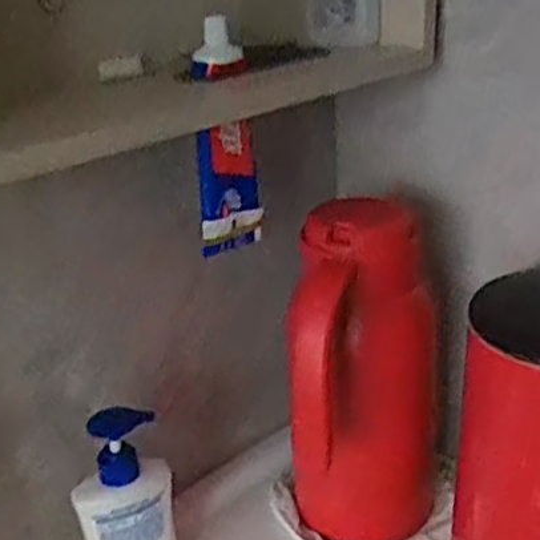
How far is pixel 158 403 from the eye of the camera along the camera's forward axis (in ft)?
2.45

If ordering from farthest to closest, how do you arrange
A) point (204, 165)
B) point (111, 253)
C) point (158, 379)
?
point (158, 379) → point (111, 253) → point (204, 165)

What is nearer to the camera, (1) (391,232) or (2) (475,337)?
(2) (475,337)

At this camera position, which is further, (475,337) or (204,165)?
(204,165)

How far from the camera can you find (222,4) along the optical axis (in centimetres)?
79.6

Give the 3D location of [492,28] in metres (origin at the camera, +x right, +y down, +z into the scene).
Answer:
(0.162, -0.175, 0.588)

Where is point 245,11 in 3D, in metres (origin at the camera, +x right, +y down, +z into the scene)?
(-0.023, -0.245, 0.778)

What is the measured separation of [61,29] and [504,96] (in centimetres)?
35.3

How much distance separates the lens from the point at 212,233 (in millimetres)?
635

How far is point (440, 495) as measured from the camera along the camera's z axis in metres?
0.77

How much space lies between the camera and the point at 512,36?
22.99 inches

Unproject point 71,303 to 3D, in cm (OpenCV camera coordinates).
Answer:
(-16.1, 2.8, 67.5)

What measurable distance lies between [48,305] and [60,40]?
0.702 ft

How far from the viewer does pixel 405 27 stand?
0.76 m

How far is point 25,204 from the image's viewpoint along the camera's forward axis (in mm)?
618

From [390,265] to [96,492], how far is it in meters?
0.28

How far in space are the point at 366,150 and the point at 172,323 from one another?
230 millimetres

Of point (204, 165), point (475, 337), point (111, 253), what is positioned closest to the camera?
point (475, 337)

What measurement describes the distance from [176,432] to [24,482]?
5.41 inches

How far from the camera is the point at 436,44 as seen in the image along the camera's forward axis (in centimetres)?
72.1

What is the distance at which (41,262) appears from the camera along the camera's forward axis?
648mm

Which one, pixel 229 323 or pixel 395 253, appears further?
pixel 229 323

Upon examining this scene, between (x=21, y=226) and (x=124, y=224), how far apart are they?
3.10 inches
